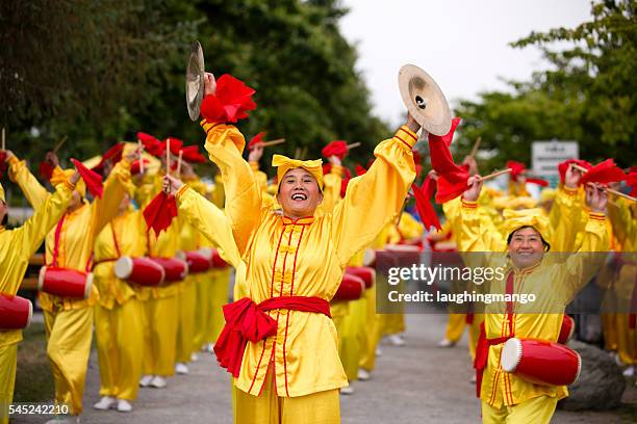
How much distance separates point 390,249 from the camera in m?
12.6

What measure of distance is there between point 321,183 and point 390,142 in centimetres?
53

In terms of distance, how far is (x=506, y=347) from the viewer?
579cm

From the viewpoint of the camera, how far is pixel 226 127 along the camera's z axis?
5.04m

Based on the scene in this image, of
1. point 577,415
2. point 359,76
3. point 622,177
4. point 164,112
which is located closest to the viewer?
point 622,177

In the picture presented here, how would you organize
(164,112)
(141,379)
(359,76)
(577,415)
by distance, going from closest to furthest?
(577,415) < (141,379) < (164,112) < (359,76)

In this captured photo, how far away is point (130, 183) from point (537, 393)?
4.08 metres

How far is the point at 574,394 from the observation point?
877cm

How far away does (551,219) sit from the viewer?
7.60 m

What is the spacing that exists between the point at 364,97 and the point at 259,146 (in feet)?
100

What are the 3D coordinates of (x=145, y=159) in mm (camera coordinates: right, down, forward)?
(-1899, -576, 9961)

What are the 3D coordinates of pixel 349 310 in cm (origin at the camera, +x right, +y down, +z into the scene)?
(33, 107, 986)

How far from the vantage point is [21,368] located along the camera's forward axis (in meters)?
10.3

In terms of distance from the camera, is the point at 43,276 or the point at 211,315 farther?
the point at 211,315

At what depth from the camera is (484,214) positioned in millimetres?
7004

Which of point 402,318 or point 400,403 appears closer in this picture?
point 400,403

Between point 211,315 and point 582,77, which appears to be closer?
point 582,77

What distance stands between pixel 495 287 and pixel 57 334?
3.84 metres

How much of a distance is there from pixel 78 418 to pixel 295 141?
1563 cm

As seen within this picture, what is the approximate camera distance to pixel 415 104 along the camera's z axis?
4.66m

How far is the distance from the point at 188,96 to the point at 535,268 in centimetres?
256

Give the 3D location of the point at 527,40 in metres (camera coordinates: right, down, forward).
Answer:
(2.06, -1.70, 8.98)

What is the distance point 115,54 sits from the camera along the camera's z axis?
10656mm
